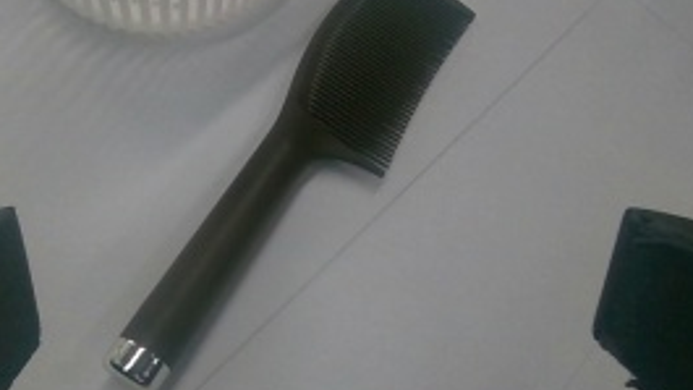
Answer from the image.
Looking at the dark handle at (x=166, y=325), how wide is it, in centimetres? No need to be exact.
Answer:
2 cm.
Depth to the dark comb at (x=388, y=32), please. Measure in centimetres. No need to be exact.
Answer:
23 cm.
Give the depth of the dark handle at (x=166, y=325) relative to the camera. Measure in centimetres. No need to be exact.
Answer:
17 cm.
